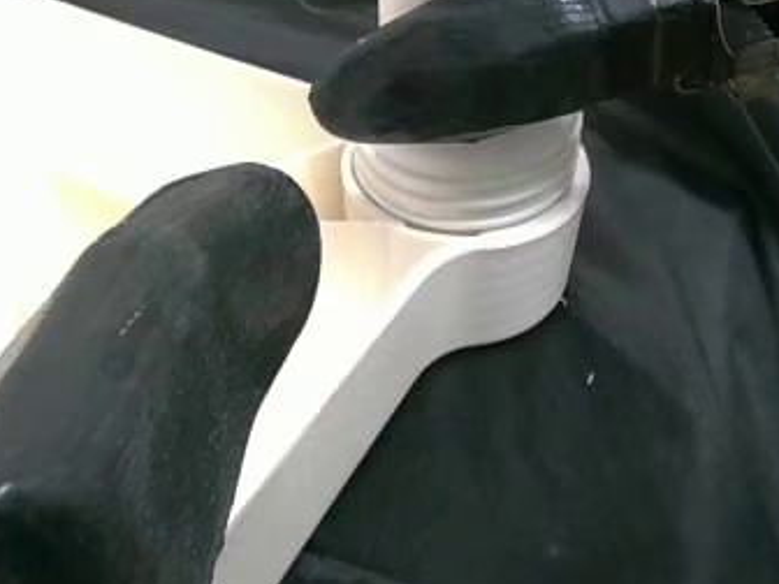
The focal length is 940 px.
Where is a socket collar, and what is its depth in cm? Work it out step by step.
Location: (462, 205)
Edges: (350, 197), (578, 168)
Span in the image = sqrt((578 - 350)^2 + (197 - 168)^2) = 230 px
True span ≈ 4.9 cm
Depth = focal length * true span / span in the image = 940 * 4.9 / 230 = 20.0 cm
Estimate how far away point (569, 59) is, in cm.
16.4
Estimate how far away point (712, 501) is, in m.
0.176
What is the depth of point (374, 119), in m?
0.172
